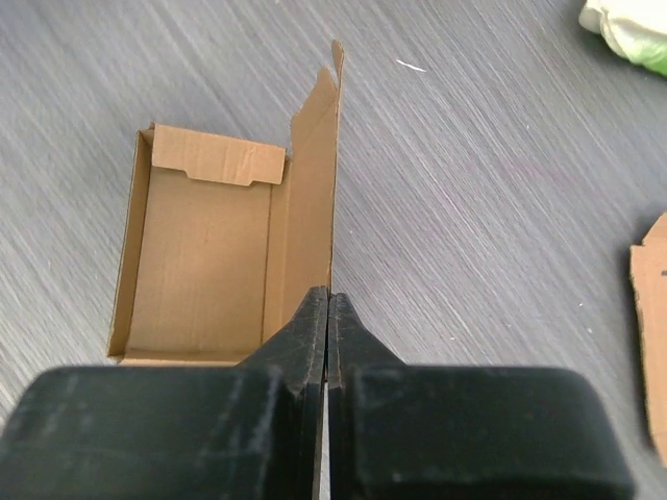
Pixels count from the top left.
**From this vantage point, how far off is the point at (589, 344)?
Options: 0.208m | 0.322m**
0.322m

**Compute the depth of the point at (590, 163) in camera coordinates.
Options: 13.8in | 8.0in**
13.8in

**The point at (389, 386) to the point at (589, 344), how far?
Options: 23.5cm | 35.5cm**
35.5cm

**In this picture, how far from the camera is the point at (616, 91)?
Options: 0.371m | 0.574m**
0.371m

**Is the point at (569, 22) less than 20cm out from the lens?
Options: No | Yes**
No

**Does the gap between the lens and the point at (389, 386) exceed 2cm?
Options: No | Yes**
Yes

